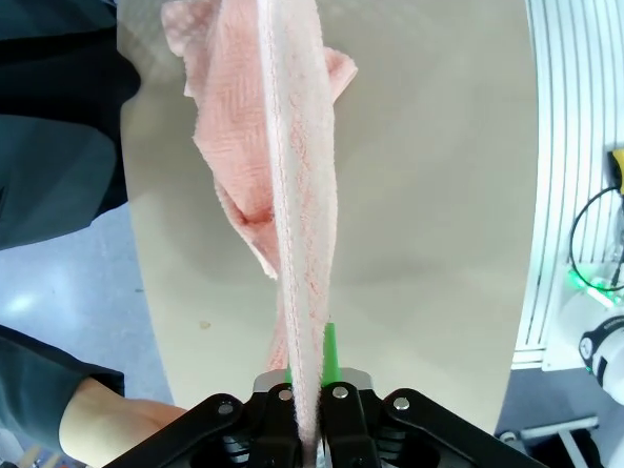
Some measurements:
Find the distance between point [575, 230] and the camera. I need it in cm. 59.9 cm.
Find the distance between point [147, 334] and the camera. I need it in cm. 170.5 cm.
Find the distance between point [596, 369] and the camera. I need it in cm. 49.0 cm.
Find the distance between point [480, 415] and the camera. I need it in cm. 56.3 cm.
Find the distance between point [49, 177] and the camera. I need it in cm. 41.3 cm.
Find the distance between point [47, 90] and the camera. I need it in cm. 37.3 cm.
